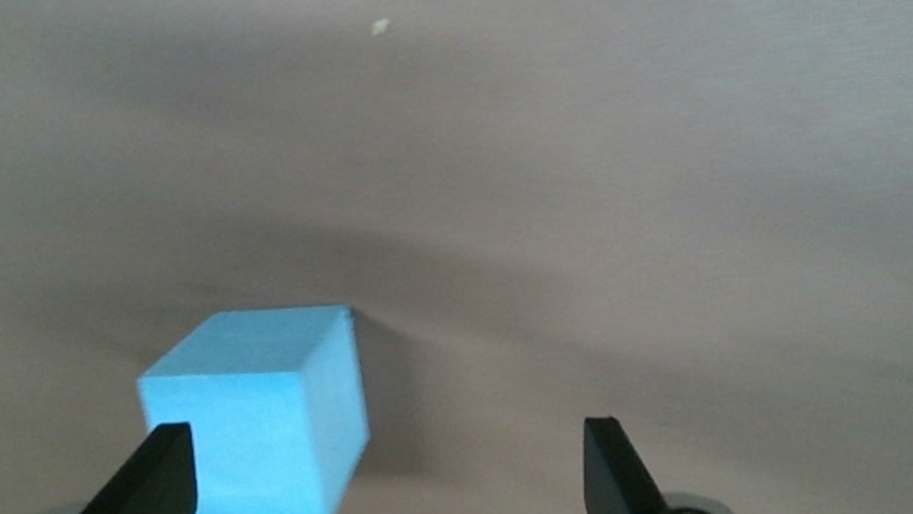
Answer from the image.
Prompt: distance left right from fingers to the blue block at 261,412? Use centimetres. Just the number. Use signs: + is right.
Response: -4.5

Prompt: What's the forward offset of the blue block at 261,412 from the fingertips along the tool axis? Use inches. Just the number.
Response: 2.0

